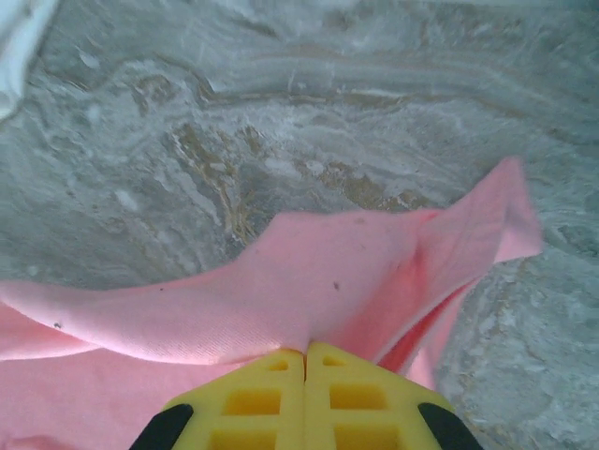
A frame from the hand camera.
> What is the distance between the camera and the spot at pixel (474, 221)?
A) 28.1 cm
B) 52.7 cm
A)
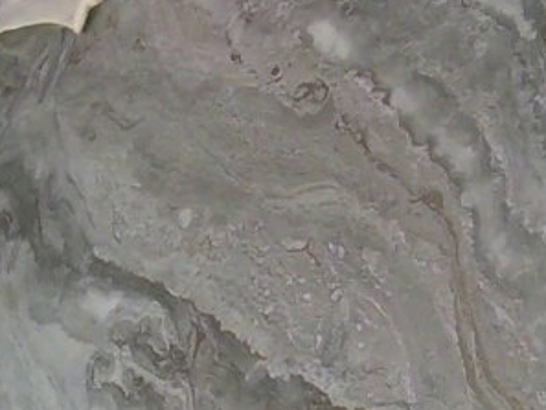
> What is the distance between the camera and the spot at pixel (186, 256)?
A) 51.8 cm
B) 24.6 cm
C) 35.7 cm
C)
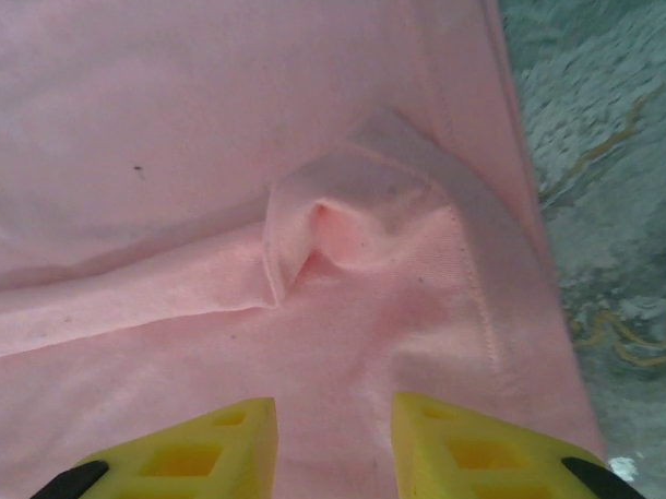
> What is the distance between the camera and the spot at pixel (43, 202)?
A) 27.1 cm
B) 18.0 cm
B)
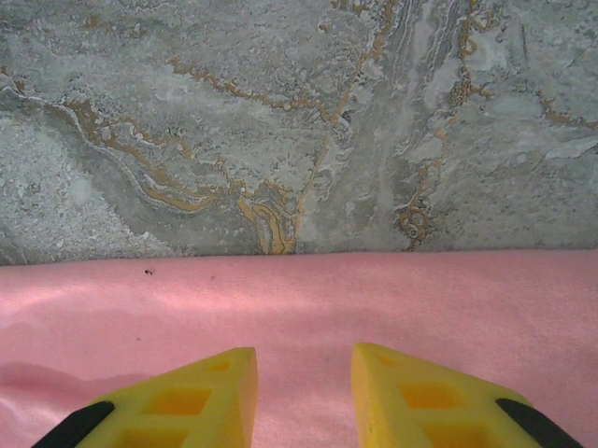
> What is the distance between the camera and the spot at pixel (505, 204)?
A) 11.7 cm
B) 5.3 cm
A)
